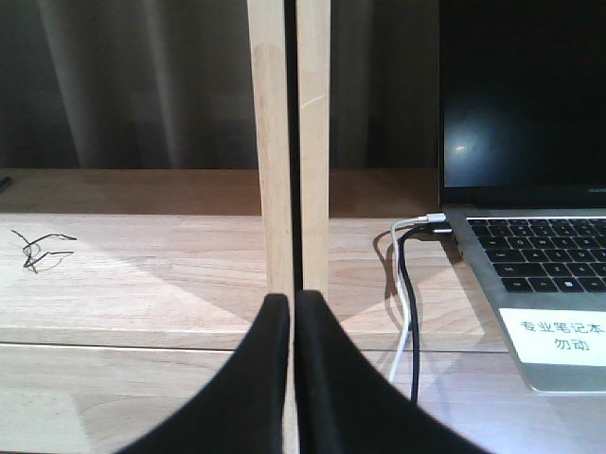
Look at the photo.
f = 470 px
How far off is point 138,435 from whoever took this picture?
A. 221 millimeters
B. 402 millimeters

B

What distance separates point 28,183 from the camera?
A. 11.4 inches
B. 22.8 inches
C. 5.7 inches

B

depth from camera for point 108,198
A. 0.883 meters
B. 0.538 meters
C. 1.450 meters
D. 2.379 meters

B

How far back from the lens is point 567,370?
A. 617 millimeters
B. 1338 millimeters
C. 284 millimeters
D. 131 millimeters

C

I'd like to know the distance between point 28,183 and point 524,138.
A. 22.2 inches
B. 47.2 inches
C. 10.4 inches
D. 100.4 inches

A

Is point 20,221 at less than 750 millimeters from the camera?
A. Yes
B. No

A

